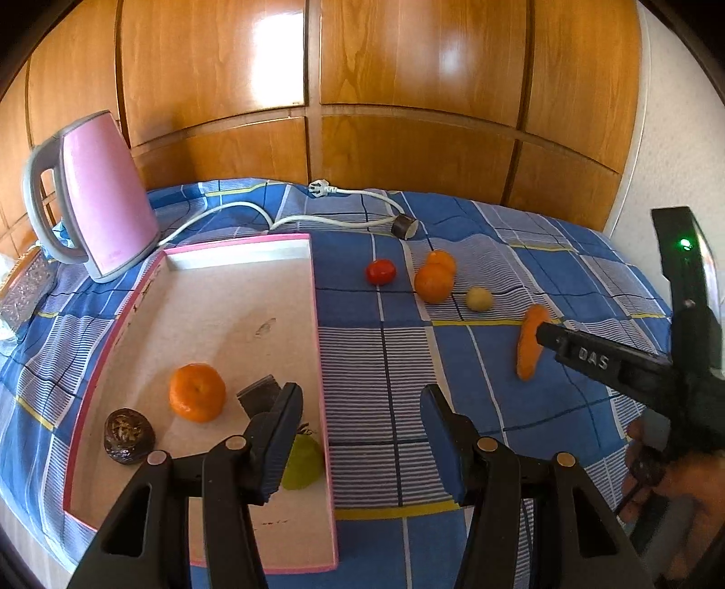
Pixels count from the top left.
Please give distance of the dark round connector at (403, 226) from the green pear at (302, 462).
A. 18 cm
B. 29 cm
C. 78 cm
D. 48 cm
-> B
Is it the tomato at (381, 272) or the dark round connector at (403, 226) that's closer to the camera?
A. the dark round connector
B. the tomato
-> B
what is distance of the green pear at (302, 462) to the camera
A. 27 cm
B. 39 cm
C. 13 cm
D. 19 cm
-> C
Which would the camera see as farther away: the mandarin at (197, 392) or the potato at (479, 299)?
A. the potato
B. the mandarin
-> A
the camera and the pink-rimmed tray at (291, 326) less than 10 cm apart?
A. No
B. Yes
-> A
